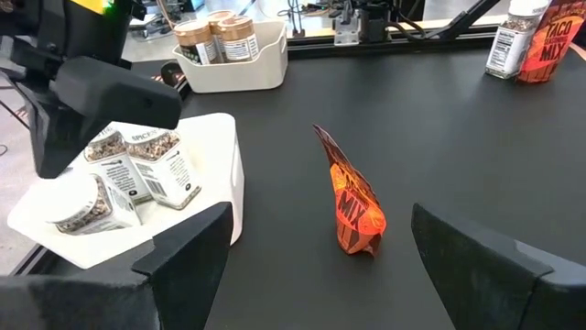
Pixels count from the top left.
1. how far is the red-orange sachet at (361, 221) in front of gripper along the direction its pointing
12.1 cm
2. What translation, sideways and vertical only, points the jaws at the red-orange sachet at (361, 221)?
Right 4.4 cm, down 7.1 cm
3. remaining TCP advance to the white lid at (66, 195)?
14.0 cm
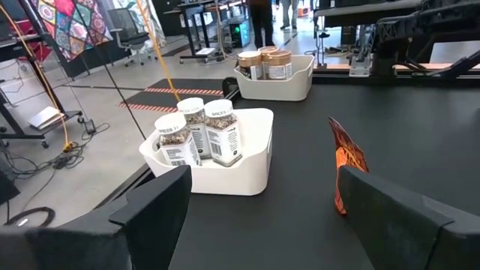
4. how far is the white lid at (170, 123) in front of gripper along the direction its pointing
24.8 cm
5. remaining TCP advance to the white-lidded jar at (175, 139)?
24.1 cm
